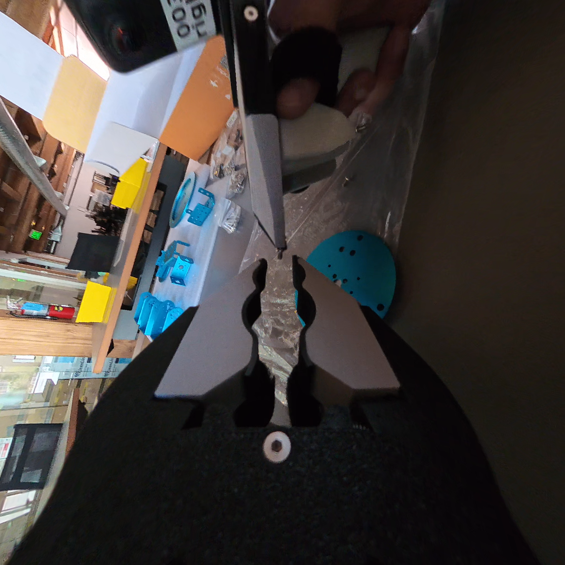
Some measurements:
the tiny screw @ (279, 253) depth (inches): 5.5
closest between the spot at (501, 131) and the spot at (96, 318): spot at (501, 131)
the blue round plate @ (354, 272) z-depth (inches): 6.2
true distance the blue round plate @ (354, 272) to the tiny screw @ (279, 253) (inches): 2.1
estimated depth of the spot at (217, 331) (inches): 3.3
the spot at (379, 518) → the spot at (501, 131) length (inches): 6.6
